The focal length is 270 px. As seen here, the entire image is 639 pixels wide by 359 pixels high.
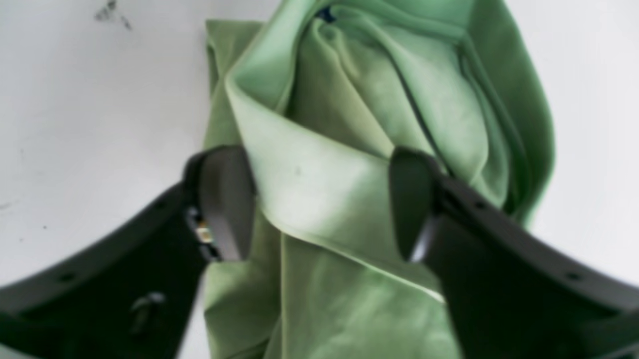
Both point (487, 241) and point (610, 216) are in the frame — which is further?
point (610, 216)

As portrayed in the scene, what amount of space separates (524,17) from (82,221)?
0.30m

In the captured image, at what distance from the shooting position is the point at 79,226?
0.432 ft

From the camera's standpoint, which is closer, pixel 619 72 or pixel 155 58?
pixel 155 58

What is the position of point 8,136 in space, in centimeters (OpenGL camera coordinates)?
(-14.5, 2.0, -12.5)

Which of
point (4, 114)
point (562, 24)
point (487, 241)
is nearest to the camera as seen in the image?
point (487, 241)

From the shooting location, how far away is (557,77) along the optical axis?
20.4 centimetres

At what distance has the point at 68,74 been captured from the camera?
130 millimetres

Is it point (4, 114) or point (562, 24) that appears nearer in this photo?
point (4, 114)

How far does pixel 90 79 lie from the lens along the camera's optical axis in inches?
5.20

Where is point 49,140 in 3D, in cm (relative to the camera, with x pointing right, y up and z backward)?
(-12.9, 1.9, -12.8)

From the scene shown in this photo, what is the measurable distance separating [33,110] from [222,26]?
9.8 centimetres

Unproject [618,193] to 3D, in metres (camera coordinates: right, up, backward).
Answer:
(0.246, -0.011, -0.221)

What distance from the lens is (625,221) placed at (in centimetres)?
22.4

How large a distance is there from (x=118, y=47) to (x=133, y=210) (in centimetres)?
8.2

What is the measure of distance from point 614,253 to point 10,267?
0.40 meters

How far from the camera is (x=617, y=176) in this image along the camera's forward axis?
0.724ft

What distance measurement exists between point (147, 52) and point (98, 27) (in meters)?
0.02

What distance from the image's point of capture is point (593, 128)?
21.4 centimetres

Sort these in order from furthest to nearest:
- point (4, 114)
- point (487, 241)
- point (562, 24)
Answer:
point (562, 24)
point (4, 114)
point (487, 241)

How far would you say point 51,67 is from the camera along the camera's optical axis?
0.13m

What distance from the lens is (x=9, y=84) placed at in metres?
0.12

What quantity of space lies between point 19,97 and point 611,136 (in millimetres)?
389
